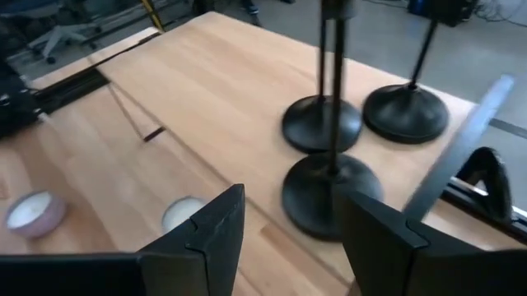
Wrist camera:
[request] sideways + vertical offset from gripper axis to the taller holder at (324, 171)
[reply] Go 28 mm to the right and 24 mm down.
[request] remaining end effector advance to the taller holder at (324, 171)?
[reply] 71 mm from the fingertips.
